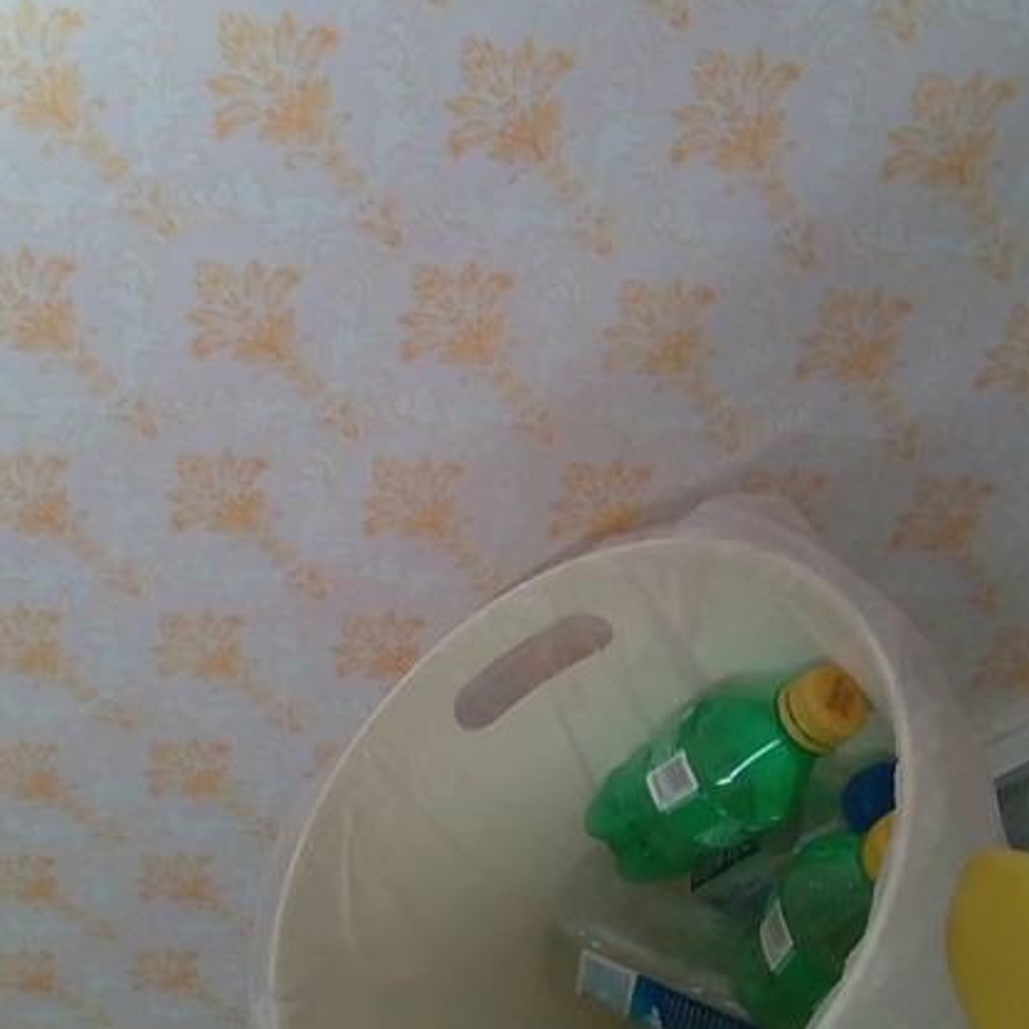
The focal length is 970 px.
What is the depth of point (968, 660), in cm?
56.5
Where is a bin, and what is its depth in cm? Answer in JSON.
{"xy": [413, 1003], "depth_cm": 42.9}
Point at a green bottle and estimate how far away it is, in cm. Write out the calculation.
Position in the image: (719, 776)
Edge pixels: (689, 711), (772, 828)
Span in pixels = sqrt((772 - 689)^2 + (828 - 711)^2) = 143 px
Real span: about 5.9 cm
Distance = focal length * real span / span in pixels = 970 * 5.9 / 143 = 40.0 cm
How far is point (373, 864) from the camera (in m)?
0.444
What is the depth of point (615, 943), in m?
0.469
